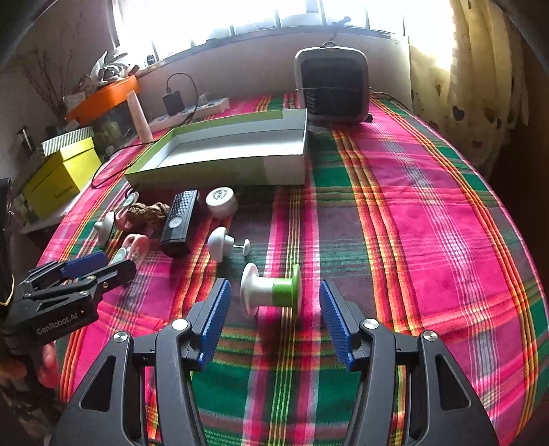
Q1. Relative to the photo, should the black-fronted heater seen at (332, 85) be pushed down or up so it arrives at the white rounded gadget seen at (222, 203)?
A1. Down.

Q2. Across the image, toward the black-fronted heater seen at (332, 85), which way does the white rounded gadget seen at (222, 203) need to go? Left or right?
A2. Right.

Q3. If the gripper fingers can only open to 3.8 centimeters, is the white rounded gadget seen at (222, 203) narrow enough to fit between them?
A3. Yes.

